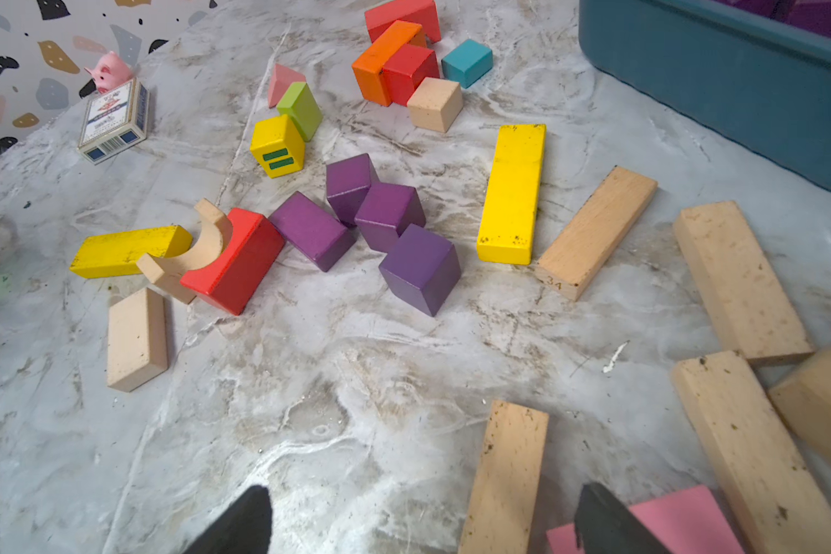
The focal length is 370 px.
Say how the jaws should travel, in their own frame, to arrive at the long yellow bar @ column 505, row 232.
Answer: It's 4.2 centimetres right, 2.4 centimetres up and 13.3 centimetres forward in the gripper's frame.
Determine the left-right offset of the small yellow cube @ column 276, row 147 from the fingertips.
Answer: Should be 11.3 centimetres left.
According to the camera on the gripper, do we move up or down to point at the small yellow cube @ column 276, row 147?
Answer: Up.
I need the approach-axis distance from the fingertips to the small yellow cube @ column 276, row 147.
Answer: Around 22.6 centimetres forward.
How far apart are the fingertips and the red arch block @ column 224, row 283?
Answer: Estimated at 18.7 centimetres.
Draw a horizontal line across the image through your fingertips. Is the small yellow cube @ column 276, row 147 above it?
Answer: Yes.
